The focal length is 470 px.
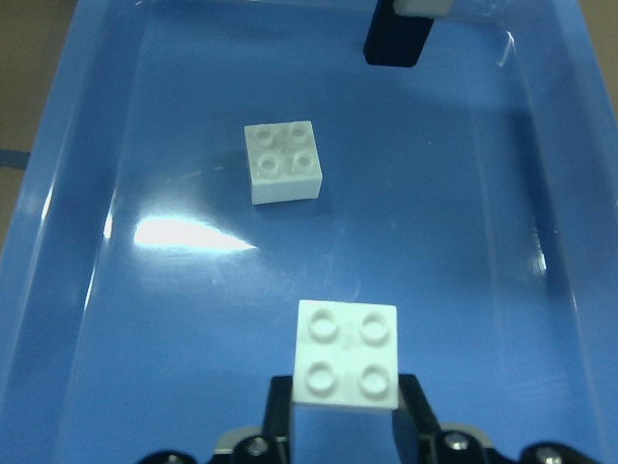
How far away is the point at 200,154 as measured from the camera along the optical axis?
9.13 inches

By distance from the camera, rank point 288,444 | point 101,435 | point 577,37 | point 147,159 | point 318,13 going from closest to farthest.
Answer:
point 288,444, point 101,435, point 147,159, point 577,37, point 318,13

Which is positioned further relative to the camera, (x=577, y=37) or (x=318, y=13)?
(x=318, y=13)

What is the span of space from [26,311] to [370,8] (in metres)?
0.242

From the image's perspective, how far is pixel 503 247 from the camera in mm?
227

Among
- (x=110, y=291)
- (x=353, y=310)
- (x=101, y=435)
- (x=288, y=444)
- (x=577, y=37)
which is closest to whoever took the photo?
(x=288, y=444)

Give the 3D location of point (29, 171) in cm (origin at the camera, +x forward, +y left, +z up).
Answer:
(18.7, 11.1, 2.4)

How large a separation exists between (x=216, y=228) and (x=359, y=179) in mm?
74

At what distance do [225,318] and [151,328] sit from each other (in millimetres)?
30

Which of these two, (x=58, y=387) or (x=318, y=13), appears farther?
(x=318, y=13)

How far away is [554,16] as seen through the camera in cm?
26.0

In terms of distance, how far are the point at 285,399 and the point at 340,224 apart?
10.2 cm

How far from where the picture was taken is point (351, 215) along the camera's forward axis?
0.226 meters

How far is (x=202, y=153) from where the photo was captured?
0.232 m

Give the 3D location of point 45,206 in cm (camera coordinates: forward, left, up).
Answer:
(18.2, 10.2, 1.0)

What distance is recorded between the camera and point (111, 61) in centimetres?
23.1

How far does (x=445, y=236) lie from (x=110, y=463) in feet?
0.559

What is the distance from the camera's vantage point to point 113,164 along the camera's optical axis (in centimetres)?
22.4

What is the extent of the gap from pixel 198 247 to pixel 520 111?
19.0 cm

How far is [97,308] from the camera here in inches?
7.73

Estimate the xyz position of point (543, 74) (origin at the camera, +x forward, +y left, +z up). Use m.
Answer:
(0.260, -0.129, 0.087)

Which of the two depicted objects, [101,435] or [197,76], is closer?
[101,435]

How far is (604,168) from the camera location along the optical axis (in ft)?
0.707
